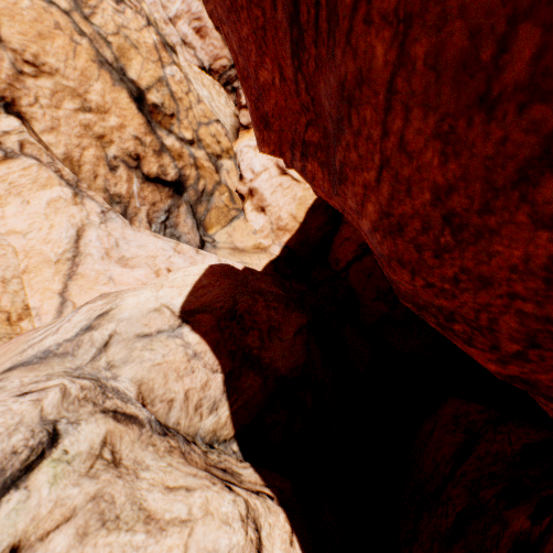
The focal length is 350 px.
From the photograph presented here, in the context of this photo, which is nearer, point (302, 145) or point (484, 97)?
point (484, 97)

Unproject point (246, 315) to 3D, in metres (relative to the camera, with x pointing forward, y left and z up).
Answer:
(7.47, 0.66, -0.79)

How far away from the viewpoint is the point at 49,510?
4275 millimetres

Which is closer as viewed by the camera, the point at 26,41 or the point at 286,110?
the point at 286,110

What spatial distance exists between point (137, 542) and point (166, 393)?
222 cm

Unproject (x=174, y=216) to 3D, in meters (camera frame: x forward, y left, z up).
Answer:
(20.47, 6.10, 3.64)

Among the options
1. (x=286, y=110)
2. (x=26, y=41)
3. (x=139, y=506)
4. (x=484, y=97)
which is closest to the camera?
(x=484, y=97)

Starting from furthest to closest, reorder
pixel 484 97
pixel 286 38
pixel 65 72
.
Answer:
1. pixel 65 72
2. pixel 286 38
3. pixel 484 97

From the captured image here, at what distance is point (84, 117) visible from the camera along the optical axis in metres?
16.1

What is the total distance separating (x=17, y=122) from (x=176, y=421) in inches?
544

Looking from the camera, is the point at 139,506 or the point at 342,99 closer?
the point at 342,99

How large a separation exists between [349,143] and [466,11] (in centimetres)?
113

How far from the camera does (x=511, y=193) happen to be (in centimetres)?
155

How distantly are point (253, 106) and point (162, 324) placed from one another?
429cm

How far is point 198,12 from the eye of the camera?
1288 inches

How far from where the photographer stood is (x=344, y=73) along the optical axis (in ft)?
7.03

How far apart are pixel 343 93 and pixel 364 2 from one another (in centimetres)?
55

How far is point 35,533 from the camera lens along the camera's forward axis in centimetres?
417

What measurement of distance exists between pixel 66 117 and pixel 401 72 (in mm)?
18259

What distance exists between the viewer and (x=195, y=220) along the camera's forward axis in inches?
862

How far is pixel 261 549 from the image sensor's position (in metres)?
5.24

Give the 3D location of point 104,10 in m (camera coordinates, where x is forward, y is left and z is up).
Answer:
(17.04, 9.06, 13.99)

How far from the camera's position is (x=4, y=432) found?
170 inches
